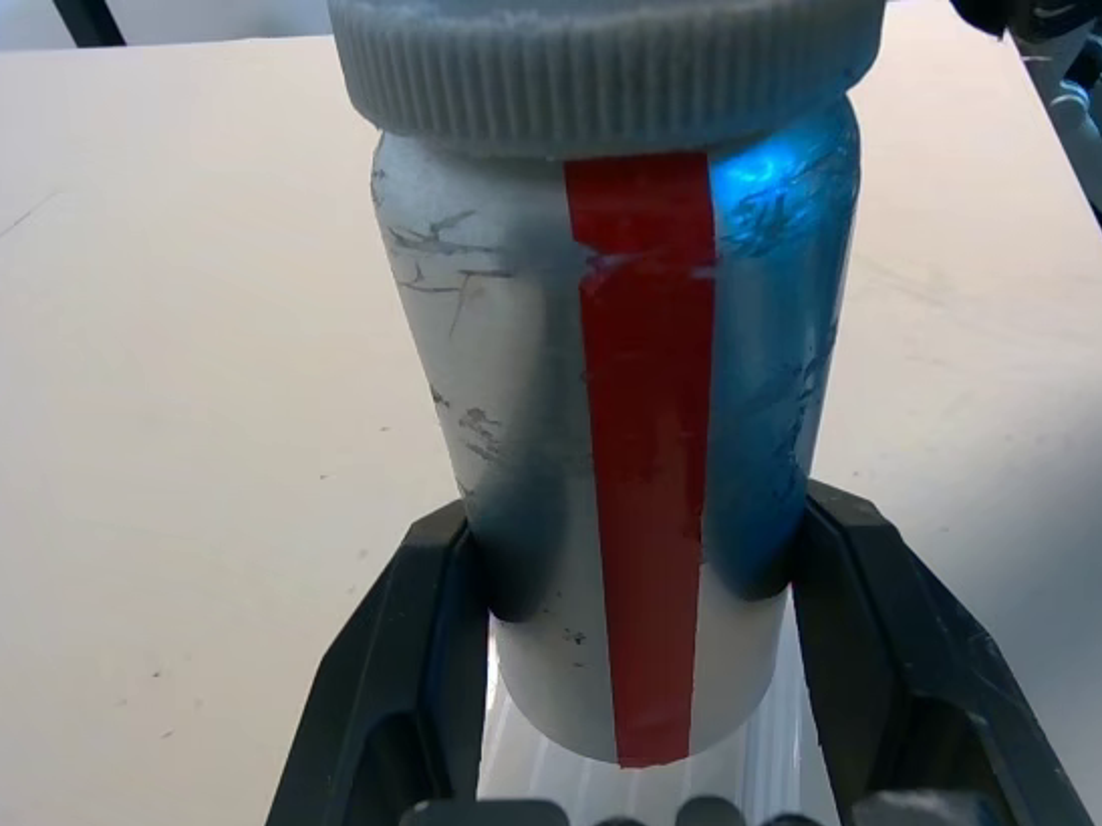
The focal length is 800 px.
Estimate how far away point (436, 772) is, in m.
0.096
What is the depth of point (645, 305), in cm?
8.1
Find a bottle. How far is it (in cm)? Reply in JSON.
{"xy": [615, 186], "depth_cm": 7.5}
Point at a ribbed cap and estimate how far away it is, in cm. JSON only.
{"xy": [544, 79], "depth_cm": 6.8}
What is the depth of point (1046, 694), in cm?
20.4
